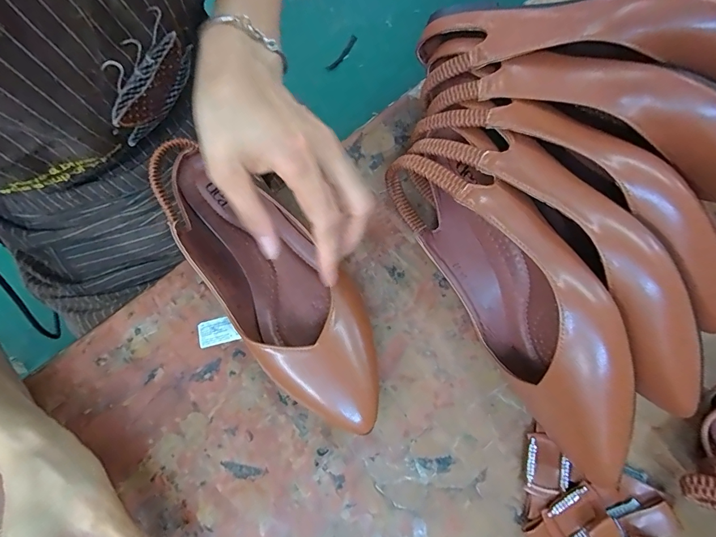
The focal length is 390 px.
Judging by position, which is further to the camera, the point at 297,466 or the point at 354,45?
the point at 354,45

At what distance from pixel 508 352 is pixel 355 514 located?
6.23 inches

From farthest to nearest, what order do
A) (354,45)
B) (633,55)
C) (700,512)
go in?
(354,45) → (700,512) → (633,55)

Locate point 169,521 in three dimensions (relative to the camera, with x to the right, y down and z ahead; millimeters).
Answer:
(-131, 177, 272)

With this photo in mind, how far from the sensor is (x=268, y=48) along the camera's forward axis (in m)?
0.254

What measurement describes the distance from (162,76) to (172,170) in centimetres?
7.0

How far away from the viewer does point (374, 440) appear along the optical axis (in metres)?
0.281

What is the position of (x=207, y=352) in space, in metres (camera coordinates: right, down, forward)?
(-0.118, 0.066, 0.306)

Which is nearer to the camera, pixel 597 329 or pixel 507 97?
pixel 597 329

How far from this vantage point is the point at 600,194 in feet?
0.779

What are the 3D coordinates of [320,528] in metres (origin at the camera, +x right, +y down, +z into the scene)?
(-0.026, 0.177, 0.266)

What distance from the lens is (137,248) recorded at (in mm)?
367

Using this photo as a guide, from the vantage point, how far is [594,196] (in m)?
0.239

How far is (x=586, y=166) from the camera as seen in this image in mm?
238

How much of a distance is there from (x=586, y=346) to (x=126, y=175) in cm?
35.5

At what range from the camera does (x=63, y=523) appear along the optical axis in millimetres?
222

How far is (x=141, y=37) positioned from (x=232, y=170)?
9.6 cm

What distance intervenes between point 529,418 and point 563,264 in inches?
4.70

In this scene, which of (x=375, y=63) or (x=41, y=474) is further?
(x=375, y=63)

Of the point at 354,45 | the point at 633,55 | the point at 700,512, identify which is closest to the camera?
the point at 633,55

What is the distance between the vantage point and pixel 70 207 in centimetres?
32.4

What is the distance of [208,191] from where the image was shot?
327 mm

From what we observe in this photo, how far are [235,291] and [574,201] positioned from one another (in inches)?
9.43
